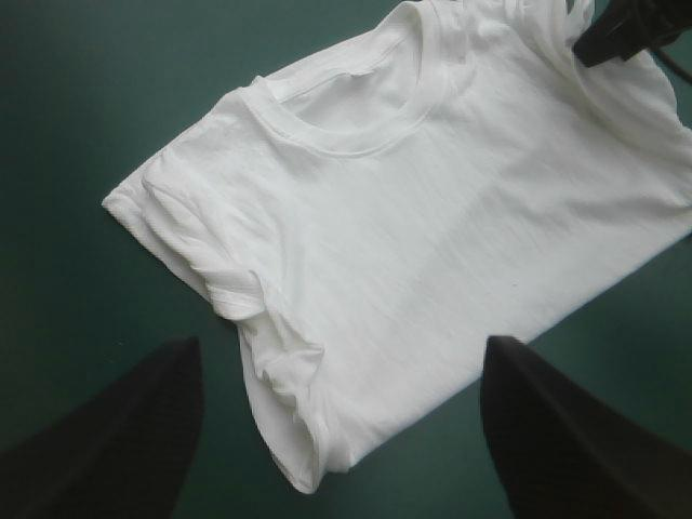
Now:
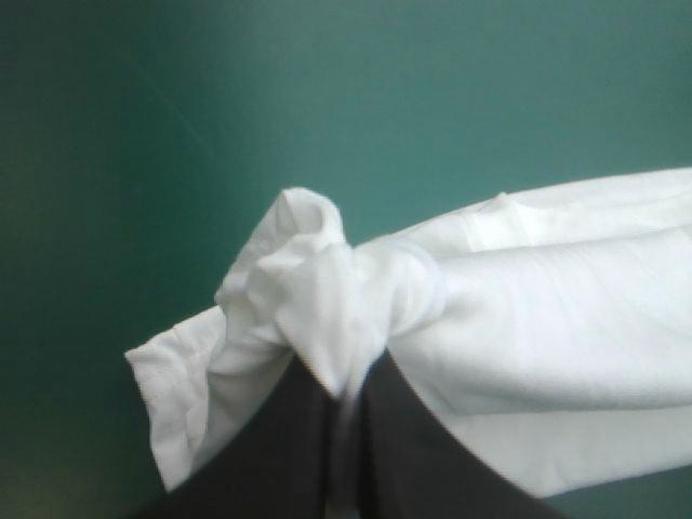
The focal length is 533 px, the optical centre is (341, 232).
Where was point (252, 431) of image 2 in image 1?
on the gripper
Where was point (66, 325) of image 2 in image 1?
[74, 257]
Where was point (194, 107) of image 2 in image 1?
[98, 131]
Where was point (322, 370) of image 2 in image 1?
moved
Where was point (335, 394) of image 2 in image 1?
moved
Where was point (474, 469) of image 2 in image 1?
on the gripper
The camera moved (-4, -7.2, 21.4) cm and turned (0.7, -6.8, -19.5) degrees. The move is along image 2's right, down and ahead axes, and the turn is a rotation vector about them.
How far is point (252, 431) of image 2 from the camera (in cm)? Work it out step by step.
Match in image 1: it moves with the camera, so can't triangulate
Estimated depth ≈ 7.8 cm
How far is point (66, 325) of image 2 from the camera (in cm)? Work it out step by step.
Match in image 1: (74, 257)
Lens distortion: small
Without the rotation = (74, 257) rotated by (-0.7, 6.8, 19.5) degrees = (153, 186)
Parallax in y = 186 − 325 = -139 px
Pixels from centre = 186 − 232 = -46 px
Depth = (focal length × move down − pixels from centre × move ahead) ÷ parallax = (533 × (-7.2) − (-46) × 21.4) ÷ (-139) = (-3837.6 − (-984.4)) ÷ (-139) = -2853.2 ÷ (-139) = 20.5 cm
